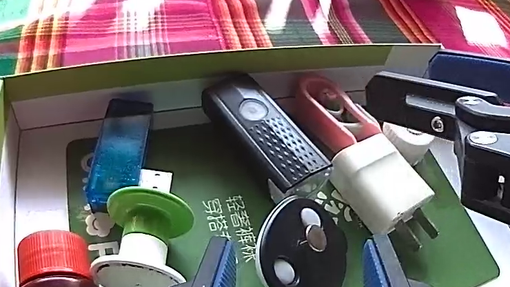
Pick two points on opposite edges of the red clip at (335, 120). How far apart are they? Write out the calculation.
Physical size ~ 4.3 cm
Edge pixels: (297, 83), (357, 141)
Apparent size = sqrt((357 - 297)**2 + (141 - 83)**2) = 83 px
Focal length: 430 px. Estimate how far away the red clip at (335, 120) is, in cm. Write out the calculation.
Depth = focal length * physical size / apparent size = 430 * 4.3 / 83 = 22.3 cm
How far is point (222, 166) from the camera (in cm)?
19.4
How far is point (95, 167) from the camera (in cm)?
16.1
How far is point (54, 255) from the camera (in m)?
0.118
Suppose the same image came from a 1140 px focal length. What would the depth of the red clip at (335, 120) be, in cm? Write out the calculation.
Depth = focal length * physical size / apparent size = 1140 * 4.3 / 83 = 59.1 cm
